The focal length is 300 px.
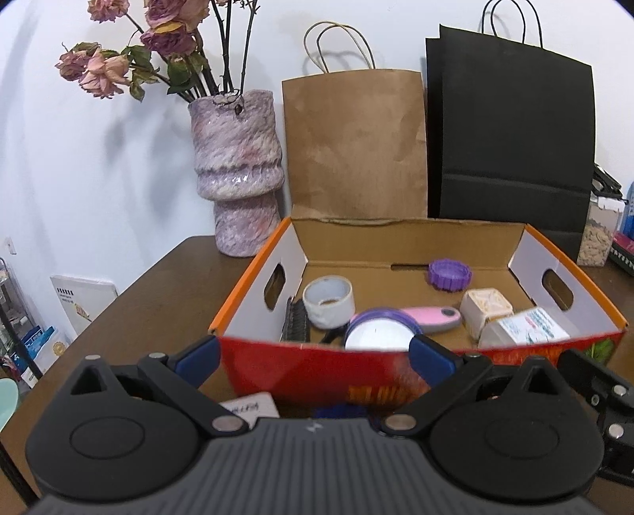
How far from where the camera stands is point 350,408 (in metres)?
0.188

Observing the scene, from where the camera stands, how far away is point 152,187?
54.5 cm

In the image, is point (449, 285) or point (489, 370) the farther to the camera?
point (449, 285)

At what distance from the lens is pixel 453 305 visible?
303mm

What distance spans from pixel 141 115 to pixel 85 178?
0.262 meters

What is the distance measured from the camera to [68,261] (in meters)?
0.723

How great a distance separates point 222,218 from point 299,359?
0.306 m

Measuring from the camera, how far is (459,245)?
357mm

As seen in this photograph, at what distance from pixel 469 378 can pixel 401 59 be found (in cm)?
46.3

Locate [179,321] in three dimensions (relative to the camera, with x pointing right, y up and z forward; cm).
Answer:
(-15.5, -6.4, 30.8)

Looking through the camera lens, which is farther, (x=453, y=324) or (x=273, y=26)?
(x=273, y=26)

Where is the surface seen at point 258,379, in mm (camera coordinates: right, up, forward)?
(-41, -81, 195)

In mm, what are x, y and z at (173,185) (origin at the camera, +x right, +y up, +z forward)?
(-289, 160, 536)

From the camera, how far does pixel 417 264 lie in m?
0.386

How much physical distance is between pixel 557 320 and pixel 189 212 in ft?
2.022

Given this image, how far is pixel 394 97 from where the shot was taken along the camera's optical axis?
1.136 ft

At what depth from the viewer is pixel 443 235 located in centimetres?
35.6

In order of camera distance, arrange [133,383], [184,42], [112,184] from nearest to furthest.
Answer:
[133,383]
[184,42]
[112,184]

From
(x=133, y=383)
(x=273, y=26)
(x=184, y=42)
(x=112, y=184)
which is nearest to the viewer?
(x=133, y=383)

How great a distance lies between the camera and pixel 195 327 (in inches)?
11.71

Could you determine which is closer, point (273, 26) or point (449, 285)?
point (449, 285)

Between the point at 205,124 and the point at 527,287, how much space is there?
1.537 feet

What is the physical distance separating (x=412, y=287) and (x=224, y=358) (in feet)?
0.785
